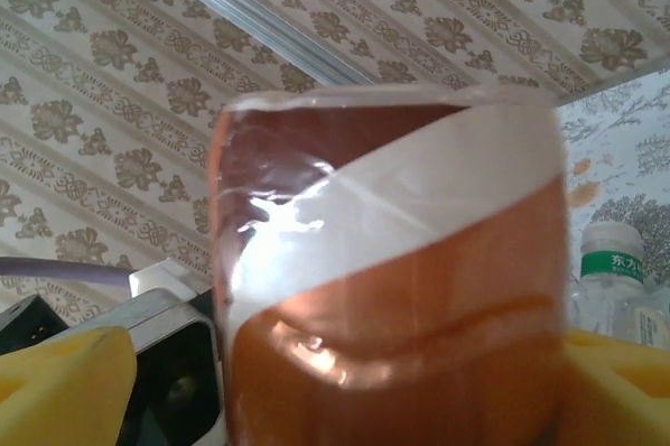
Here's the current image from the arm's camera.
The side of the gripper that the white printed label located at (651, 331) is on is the right.
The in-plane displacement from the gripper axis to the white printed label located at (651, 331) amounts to 21.8 cm to the right and 13.7 cm down.
